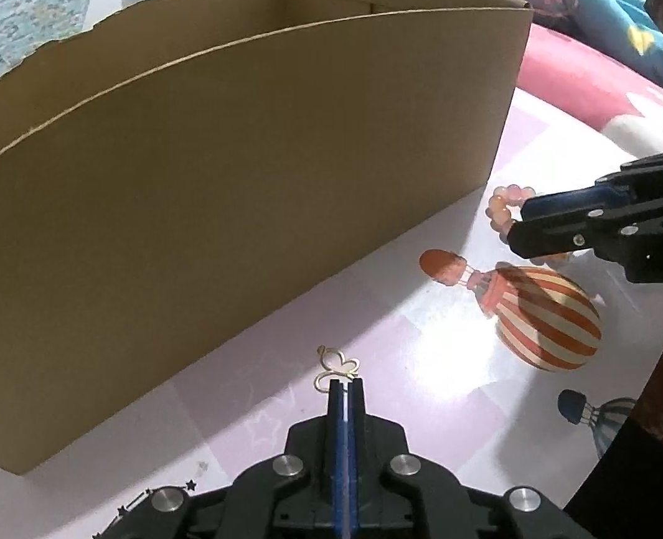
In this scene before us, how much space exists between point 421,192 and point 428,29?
8.2 cm

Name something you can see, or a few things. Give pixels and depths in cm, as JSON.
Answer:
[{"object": "thin gold charm", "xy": [338, 368], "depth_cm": 14.5}]

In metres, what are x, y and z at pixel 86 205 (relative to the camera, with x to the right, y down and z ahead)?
(-0.058, -0.016, 0.076)

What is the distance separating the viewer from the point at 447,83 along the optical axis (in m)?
0.132

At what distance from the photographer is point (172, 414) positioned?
0.437ft

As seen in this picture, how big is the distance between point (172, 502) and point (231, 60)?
0.321 feet

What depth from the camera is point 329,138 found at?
115 millimetres

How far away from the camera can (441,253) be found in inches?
7.14

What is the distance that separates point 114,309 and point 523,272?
175 millimetres

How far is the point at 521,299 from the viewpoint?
6.37 inches

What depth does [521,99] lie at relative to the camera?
274 millimetres

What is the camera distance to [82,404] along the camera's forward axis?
0.374 feet

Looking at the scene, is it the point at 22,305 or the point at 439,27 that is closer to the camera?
the point at 22,305

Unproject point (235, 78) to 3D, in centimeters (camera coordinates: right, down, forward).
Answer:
(-2.3, -4.6, 8.1)

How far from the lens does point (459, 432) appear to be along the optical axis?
0.126 m

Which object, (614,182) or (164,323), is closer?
(164,323)

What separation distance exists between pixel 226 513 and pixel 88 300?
0.070 meters

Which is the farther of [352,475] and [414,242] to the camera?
[414,242]
